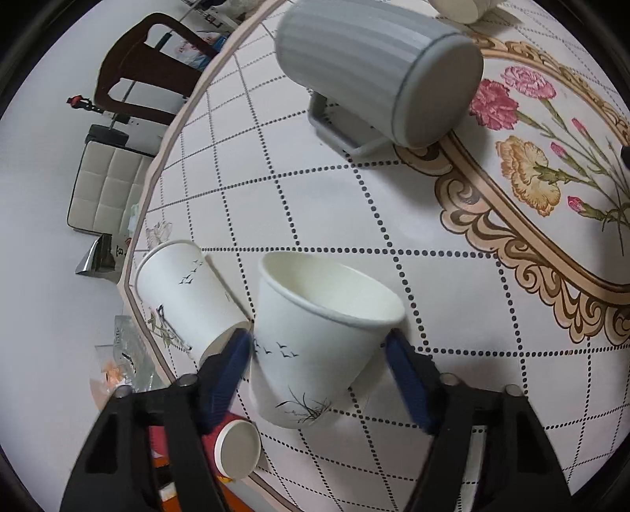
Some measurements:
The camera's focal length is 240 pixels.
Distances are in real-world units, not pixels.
Estimate the distance that separates point (x=123, y=196) and point (x=413, y=81). Answer: 113.7 centimetres
Is point (x=487, y=201) less than 5 centimetres away from where the picture was taken? Answer: no
When you look at this picture and think about how far things are from the camera, which would you say is nearer, point (x=384, y=67) or point (x=165, y=307)? Answer: point (x=384, y=67)
Point (x=385, y=254) further away than point (x=123, y=196)? Answer: no
